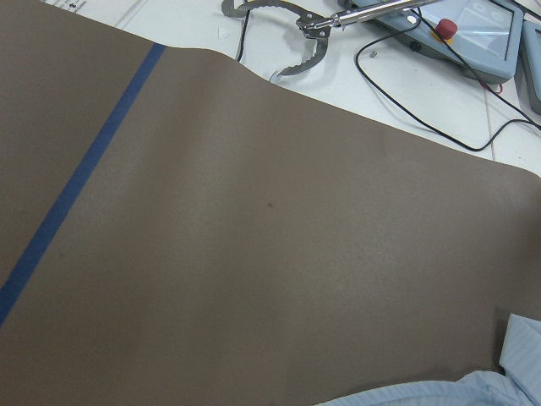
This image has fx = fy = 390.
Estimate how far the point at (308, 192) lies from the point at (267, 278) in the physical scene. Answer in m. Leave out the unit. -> 0.075
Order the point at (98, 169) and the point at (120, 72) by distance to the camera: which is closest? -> point at (98, 169)
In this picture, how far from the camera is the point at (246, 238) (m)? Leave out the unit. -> 0.254
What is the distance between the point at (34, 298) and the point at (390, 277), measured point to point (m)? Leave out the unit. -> 0.214
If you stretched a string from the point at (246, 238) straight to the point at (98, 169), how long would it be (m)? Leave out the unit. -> 0.104
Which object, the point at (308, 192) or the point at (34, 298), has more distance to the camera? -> point at (308, 192)
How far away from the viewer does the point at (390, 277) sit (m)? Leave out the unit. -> 0.267
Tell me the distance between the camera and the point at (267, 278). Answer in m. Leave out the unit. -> 0.244
